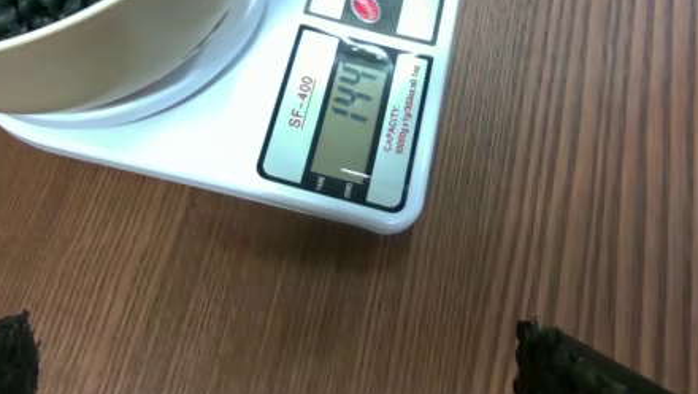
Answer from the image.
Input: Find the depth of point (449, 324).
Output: around 196mm
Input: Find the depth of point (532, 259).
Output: around 204mm
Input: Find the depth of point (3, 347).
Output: around 80mm
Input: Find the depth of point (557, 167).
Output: around 215mm
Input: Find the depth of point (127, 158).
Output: around 191mm
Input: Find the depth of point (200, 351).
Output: around 191mm
